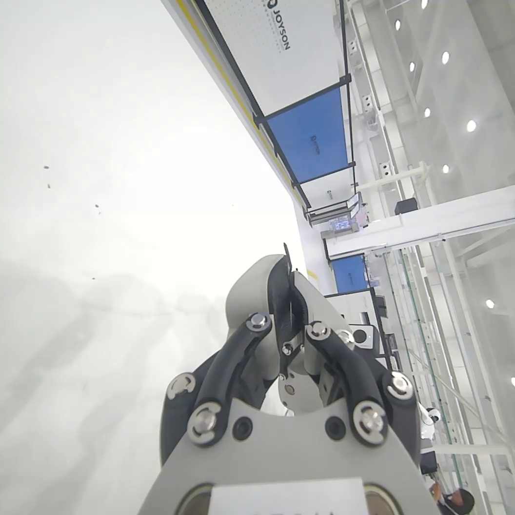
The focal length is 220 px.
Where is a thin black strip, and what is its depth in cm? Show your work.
Location: (345, 79)
Endpoints: (258, 122), (350, 77)
Span in the image = √((350 − 258)² + (122 − 77)²) = 102 px
True span ≈ 82.5 cm
Distance = focal length × true span ÷ span in the image = 220 × 82.5 ÷ 102 = 177.9 cm
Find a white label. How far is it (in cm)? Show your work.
Location: (326, 496)
Endpoints: (211, 496), (364, 496)
Span in the image = 364 − 211 = 153 px
True span ≈ 3.4 cm
Distance = focal length × true span ÷ span in the image = 220 × 3.4 ÷ 153 = 4.9 cm
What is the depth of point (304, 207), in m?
3.054
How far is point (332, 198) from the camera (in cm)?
298.0
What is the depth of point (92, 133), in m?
0.149
